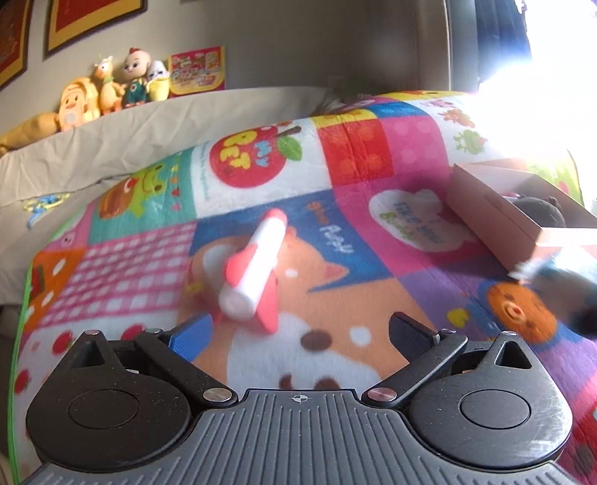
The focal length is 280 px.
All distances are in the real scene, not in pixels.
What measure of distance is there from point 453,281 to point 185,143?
967 millimetres

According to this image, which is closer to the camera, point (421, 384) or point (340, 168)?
point (421, 384)

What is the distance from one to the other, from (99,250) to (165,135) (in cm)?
72.3

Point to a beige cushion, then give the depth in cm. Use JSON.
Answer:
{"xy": [149, 130], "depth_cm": 88.3}

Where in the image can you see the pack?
(560, 265)

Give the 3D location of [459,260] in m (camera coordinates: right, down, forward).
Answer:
(0.175, 0.015, 0.275)

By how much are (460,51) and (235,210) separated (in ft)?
3.429

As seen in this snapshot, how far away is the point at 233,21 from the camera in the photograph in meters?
0.885

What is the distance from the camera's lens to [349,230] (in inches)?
13.32

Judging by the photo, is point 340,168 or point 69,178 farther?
point 69,178

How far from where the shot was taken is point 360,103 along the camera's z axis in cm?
53.3

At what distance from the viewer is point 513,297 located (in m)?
0.216

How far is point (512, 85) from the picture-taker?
1.104 meters

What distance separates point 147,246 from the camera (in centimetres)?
33.1

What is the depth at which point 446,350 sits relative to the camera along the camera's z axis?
80 millimetres

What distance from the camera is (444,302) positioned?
0.722 ft

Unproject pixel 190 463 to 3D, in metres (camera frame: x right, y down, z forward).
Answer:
(-0.021, 0.041, 0.038)

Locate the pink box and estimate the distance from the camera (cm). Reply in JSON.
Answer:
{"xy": [485, 209], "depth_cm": 29.2}

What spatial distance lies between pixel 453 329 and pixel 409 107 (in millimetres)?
399

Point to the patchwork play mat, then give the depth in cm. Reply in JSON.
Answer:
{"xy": [373, 268], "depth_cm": 26.8}

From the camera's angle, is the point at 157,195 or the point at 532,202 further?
the point at 157,195
